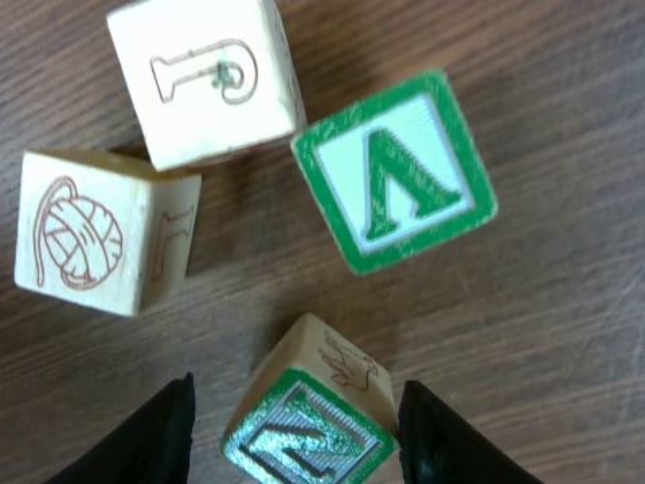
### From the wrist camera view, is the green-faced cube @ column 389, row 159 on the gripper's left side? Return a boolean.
False

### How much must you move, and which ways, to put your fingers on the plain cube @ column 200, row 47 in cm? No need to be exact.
2 left, 7 up and 1 forward

